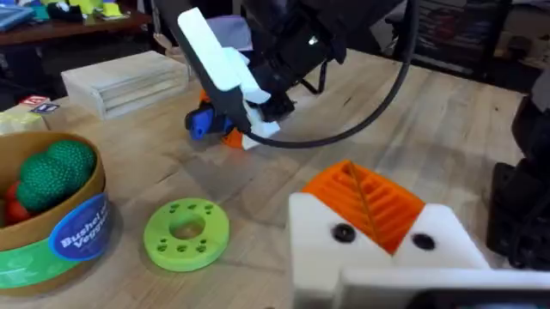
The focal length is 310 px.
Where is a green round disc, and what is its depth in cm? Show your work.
Pixel: (186, 235)
Edge pixels: (143, 234), (229, 234)
Apparent size = 229 - 143 = 86 px
Physical size ≈ 8.7 cm
Depth = focal length · physical size / apparent size = 310 · 8.7 / 86 = 31.4 cm
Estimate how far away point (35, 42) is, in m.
1.201
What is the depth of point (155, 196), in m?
0.394
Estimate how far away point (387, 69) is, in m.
0.832
